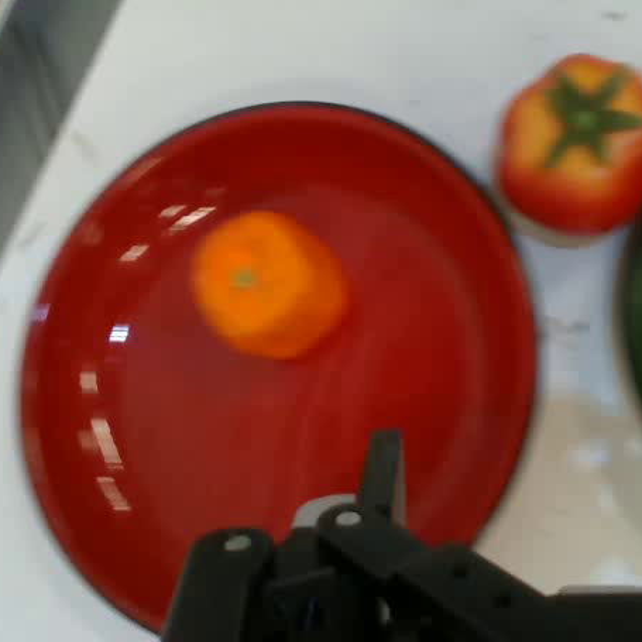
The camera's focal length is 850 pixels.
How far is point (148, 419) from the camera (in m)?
0.421
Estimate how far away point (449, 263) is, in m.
0.402
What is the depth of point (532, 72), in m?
0.416
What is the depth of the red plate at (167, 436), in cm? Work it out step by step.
Actual size ≈ 24.1 cm
Edges: (23, 419), (523, 278)
Apparent size = √((523 − 23)² + (419 − 278)²) = 520 px
Depth = focal length × actual size / apparent size = 850 × 24.1 / 520 = 39.4 cm
